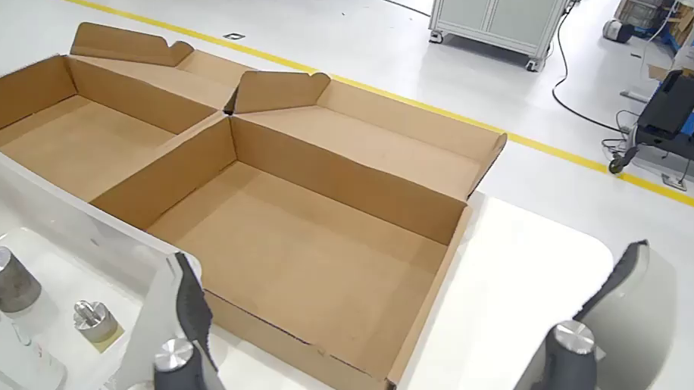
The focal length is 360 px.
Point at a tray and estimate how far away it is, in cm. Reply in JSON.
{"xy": [31, 187], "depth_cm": 30.9}
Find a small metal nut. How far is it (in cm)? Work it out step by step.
Location: (96, 321)
Opposite edges: (79, 301), (107, 338)
Size in pixels = sqrt((107 - 79)^2 + (338 - 301)^2) = 46 px
Actual size: about 3.8 cm
Distance = focal length * actual size / size in pixels = 360 * 3.8 / 46 = 29.7 cm
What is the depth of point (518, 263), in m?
0.435
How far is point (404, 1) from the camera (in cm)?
383.0
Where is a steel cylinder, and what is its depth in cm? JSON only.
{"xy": [0, 281], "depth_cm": 29.3}
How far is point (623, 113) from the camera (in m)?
2.396
